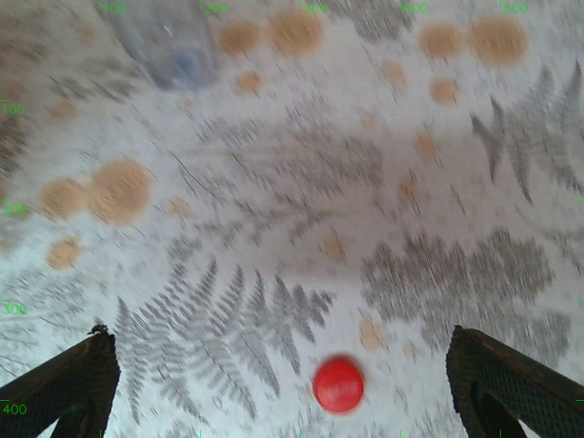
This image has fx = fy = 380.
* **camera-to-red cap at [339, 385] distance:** 22.3 centimeters
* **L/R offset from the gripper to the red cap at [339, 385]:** Right: 3.6 centimeters
